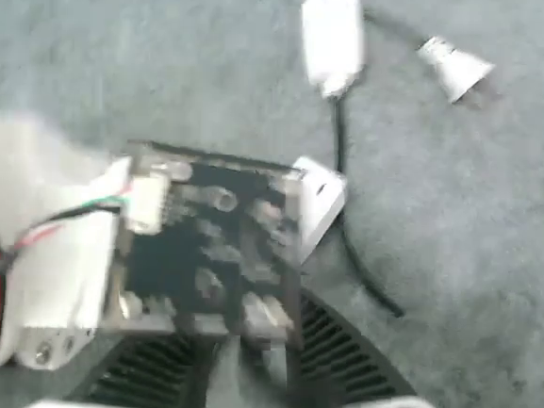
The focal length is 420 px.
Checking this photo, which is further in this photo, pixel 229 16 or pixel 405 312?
pixel 229 16

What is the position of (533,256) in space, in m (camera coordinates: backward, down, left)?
(-0.223, 0.028, -0.138)

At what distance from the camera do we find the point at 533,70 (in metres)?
0.253

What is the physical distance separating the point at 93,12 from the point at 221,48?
0.252 ft

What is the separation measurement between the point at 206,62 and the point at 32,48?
9.7 cm

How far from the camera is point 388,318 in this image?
8.35 inches

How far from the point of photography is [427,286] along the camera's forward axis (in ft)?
0.712

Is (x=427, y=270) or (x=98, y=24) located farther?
(x=98, y=24)

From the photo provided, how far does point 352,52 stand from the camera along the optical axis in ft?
0.820

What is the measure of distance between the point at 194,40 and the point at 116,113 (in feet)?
0.202

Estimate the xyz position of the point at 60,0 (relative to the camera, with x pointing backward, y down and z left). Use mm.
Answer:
(-250, -119, 123)

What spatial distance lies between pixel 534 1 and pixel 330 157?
17.3 cm

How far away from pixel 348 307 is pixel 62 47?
212 mm

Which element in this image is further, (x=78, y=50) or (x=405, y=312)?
(x=78, y=50)

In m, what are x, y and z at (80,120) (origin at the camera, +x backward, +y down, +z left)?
(-0.232, -0.045, 0.103)

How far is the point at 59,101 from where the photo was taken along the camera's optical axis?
0.234 m

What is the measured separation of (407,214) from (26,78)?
0.221m

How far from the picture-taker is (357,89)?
0.801 feet

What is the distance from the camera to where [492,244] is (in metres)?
0.224

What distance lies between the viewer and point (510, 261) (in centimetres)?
22.2

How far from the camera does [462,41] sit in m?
0.255
